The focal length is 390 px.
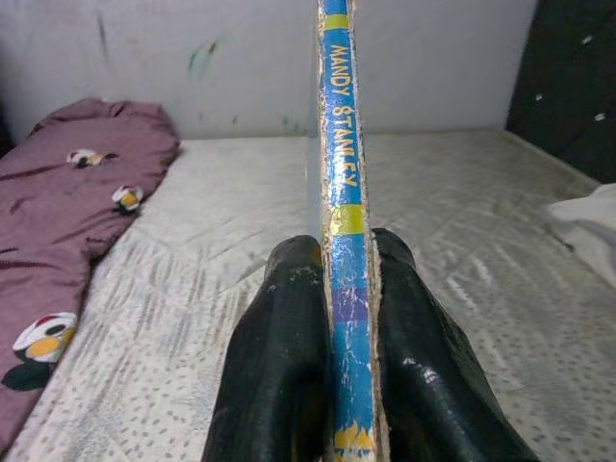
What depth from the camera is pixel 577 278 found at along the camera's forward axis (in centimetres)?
71.9

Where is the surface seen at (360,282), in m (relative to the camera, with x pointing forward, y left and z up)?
(0.070, -0.009, -0.009)

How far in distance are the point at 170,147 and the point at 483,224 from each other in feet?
3.01

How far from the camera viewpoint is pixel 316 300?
6.8 centimetres

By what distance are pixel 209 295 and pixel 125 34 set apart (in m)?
1.01

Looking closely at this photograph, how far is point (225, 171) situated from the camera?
1145 mm

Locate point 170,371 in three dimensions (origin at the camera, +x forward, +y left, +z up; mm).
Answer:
(548, 195, -197)

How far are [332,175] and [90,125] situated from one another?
4.546ft

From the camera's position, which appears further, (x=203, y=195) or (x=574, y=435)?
(x=203, y=195)

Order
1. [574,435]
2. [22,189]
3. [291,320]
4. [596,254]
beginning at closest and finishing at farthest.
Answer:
[291,320] → [574,435] → [596,254] → [22,189]

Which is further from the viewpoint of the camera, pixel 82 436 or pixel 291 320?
pixel 82 436

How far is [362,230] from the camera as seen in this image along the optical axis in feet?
0.25

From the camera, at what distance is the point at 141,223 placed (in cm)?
89.6

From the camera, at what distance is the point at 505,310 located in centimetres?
64.4

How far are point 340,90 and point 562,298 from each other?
727 millimetres

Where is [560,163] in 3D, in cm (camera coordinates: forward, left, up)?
(117.7, -75.4, 20.3)

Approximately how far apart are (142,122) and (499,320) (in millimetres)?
1159

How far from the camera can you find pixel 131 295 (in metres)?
0.69

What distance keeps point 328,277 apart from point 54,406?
591 mm

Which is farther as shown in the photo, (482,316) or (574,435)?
(482,316)

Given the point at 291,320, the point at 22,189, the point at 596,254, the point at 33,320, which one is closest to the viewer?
the point at 291,320

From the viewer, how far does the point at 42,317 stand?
2.015 ft

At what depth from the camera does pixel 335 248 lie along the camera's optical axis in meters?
0.07
